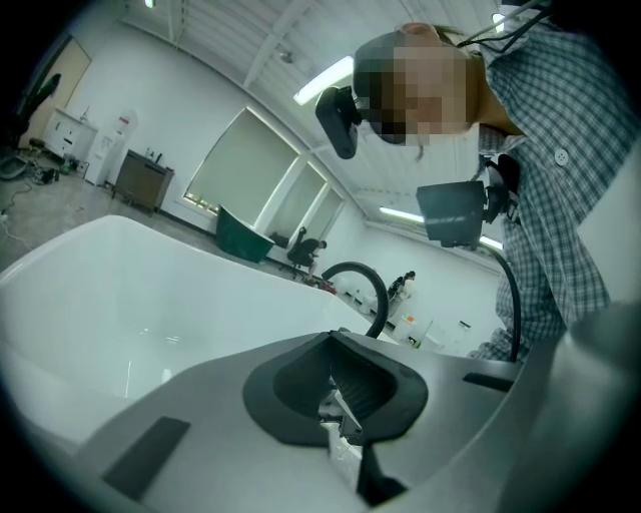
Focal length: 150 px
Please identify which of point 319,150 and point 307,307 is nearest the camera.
point 307,307
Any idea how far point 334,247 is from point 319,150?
~9.2 ft
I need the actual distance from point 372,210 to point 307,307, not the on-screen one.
~14.3 ft
